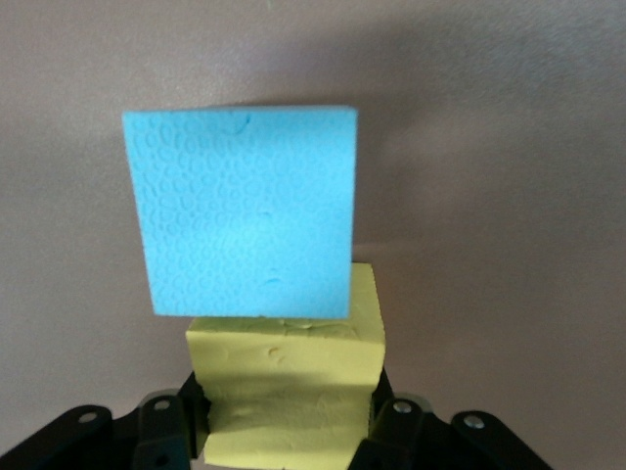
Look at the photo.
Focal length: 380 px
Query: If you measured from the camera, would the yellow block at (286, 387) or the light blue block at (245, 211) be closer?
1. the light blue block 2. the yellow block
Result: 1
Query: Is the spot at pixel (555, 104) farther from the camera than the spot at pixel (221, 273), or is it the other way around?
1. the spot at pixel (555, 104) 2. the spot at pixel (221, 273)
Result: 1
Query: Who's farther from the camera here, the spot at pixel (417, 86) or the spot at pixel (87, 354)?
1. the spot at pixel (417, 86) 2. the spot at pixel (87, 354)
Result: 2
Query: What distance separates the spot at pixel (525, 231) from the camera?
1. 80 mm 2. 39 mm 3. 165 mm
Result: 3
